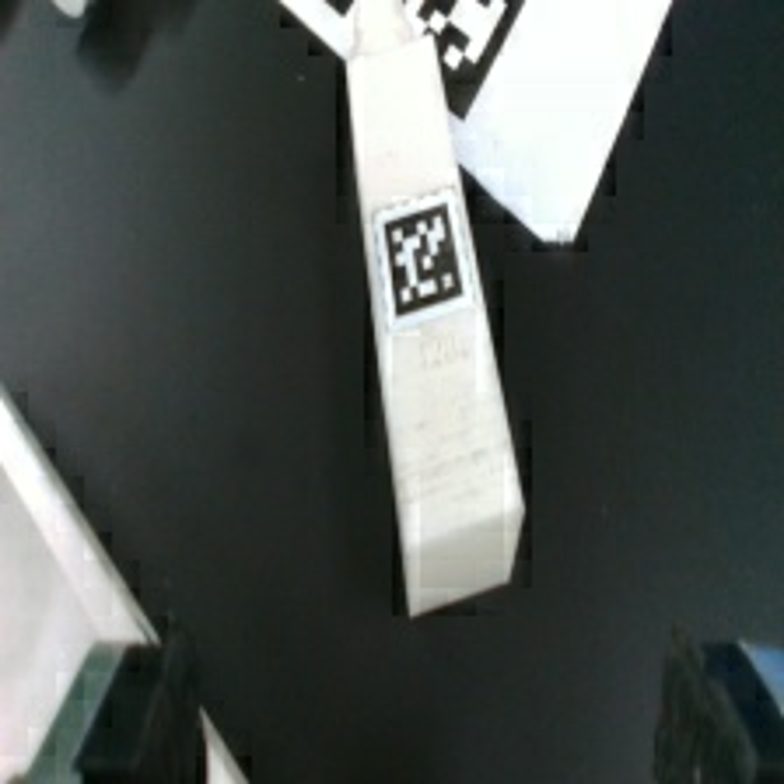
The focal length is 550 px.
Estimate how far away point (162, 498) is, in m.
0.175
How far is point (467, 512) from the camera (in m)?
0.138
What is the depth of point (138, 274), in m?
0.200
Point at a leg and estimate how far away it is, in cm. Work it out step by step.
Location: (439, 334)
Edge pixels: (376, 331), (484, 318)
Size in the image = √((484 - 376)² + (331 - 318)²) = 109 px
Physical size ≈ 3.0 cm
Distance from the camera = focal length · physical size / size in the image = 550 · 3.0 / 109 = 15.1 cm
